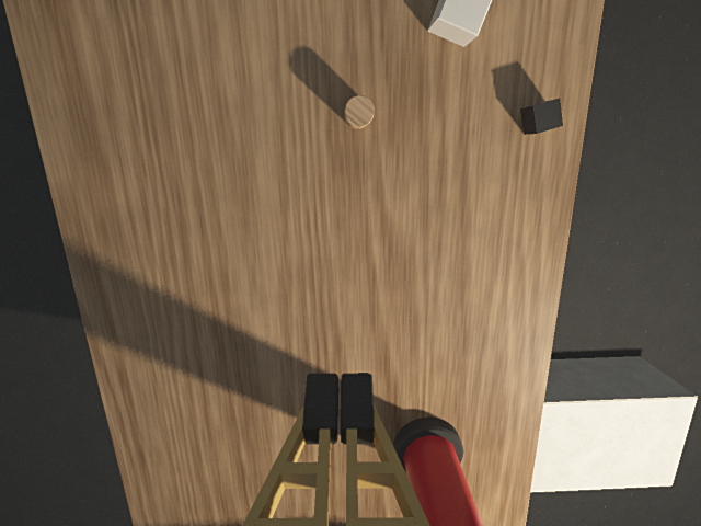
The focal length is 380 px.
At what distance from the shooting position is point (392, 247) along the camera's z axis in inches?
16.74

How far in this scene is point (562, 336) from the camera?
1335 mm

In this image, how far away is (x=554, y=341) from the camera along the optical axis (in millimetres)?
1339

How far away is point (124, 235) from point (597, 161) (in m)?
1.287

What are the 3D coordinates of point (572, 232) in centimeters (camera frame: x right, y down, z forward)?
(72.0, -9.8, 122.5)

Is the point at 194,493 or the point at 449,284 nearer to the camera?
the point at 449,284

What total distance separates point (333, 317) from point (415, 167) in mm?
194

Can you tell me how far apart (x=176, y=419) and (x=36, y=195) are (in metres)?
1.051

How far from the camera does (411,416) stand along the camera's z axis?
492mm

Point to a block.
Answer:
(459,20)

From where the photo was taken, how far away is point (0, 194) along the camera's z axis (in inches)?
44.44

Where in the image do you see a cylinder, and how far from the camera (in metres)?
[358, 112], 0.352 metres

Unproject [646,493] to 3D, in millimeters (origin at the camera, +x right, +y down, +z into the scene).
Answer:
(1225, 953, 1561)

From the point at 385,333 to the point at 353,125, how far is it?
0.789 feet

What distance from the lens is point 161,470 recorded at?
503 millimetres

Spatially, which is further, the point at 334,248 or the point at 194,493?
the point at 194,493

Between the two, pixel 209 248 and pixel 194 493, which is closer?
pixel 209 248

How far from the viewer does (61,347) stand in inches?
50.39

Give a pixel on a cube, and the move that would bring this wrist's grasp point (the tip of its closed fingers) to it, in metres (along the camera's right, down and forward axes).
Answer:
(541,116), offset (0.189, -0.182, 0.238)

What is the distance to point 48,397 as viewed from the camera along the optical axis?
133.3 cm
